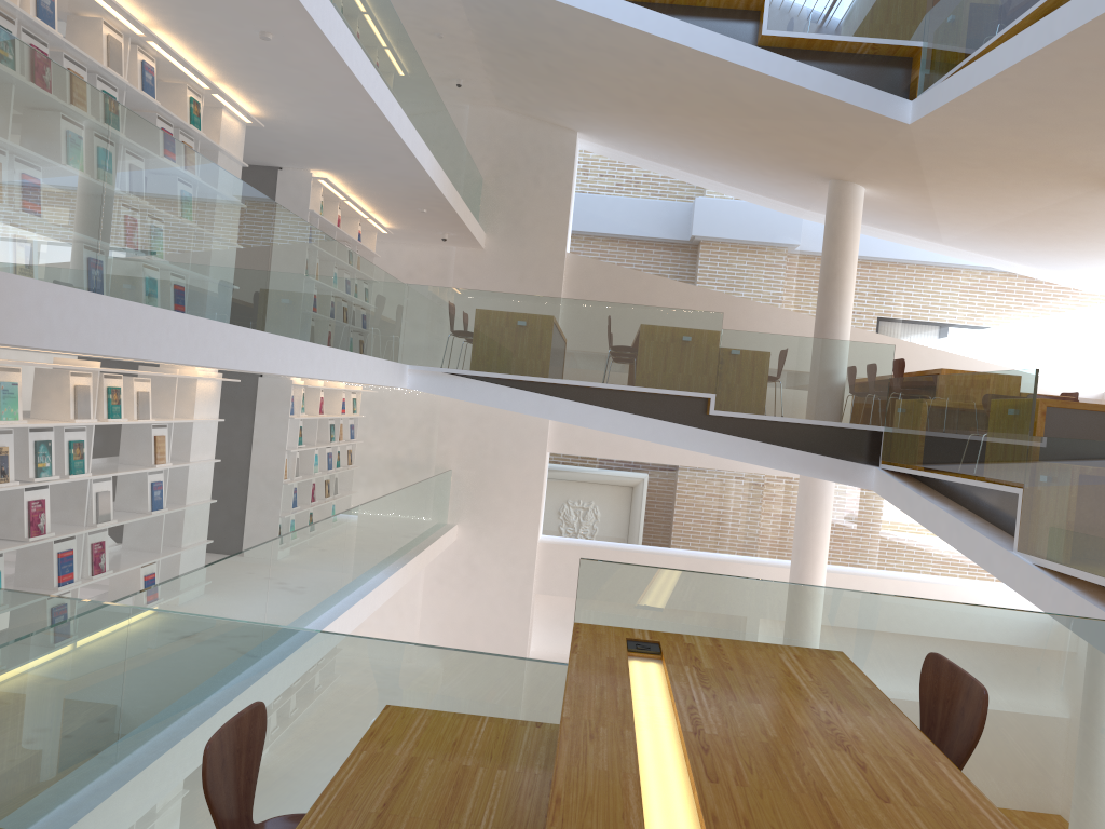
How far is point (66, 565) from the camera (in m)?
5.677
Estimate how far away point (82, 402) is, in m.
5.679
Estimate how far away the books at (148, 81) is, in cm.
610.0
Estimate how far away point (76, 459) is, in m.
5.675
